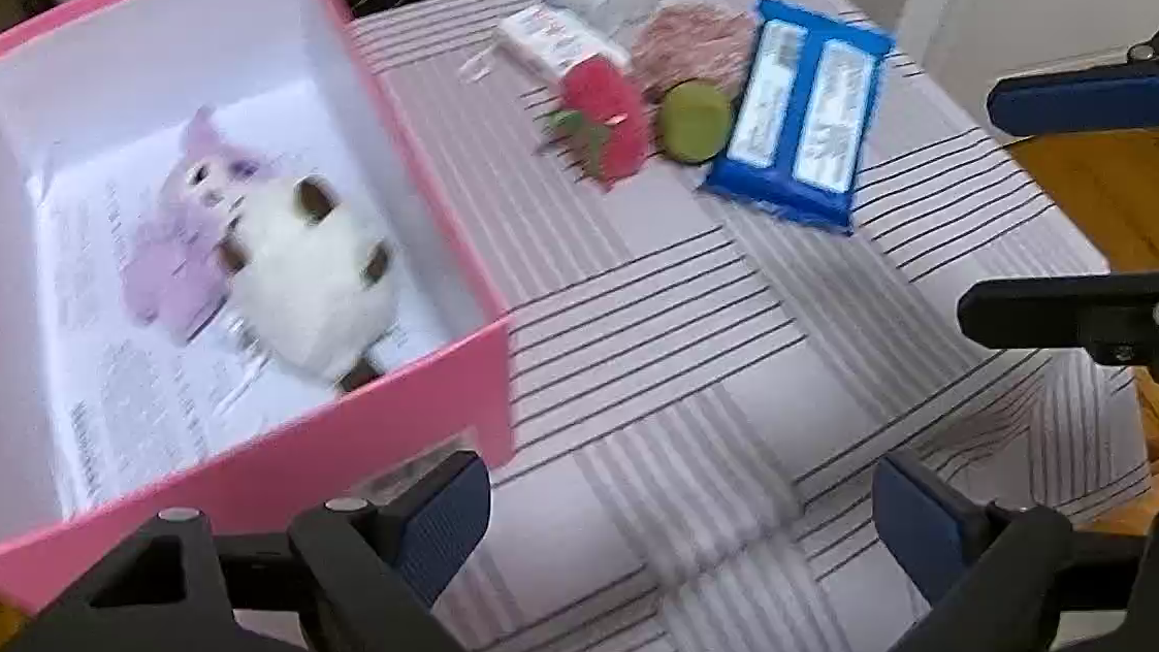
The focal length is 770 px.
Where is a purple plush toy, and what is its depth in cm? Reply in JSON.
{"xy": [174, 284], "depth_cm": 30.2}
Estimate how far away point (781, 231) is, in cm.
41.1
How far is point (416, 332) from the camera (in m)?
0.335
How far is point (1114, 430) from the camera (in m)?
0.381
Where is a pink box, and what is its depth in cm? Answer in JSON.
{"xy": [88, 93], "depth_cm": 33.0}
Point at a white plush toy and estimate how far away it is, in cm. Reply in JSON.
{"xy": [312, 274], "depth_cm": 28.3}
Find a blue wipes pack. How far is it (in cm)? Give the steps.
Pixel: (787, 162)
Edges: (742, 97), (864, 134)
Size in the image = √((864 - 742)² + (134 - 97)²) = 127 px
Real size ≈ 7.3 cm
Depth = focal length · real size / size in the image = 770 · 7.3 / 127 = 44.3 cm
